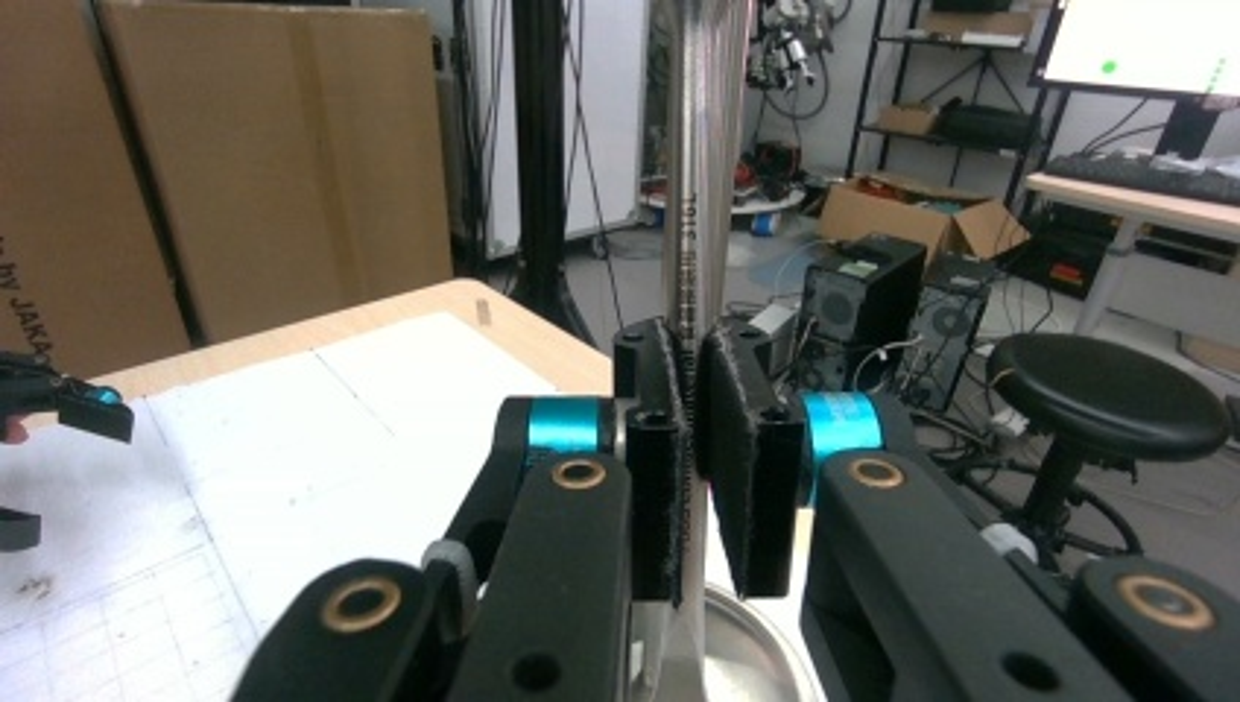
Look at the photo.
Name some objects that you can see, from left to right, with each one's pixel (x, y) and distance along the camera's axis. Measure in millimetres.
white desk: [258, 466], 432 mm
black computer tower: [858, 305], 1553 mm
open cardboard box: [937, 217], 2246 mm
black computer tower: [954, 299], 1538 mm
black round stool: [1104, 402], 911 mm
black keyboard: [1133, 174], 1276 mm
white desk: [1165, 293], 1504 mm
computer monitor: [1185, 54], 1275 mm

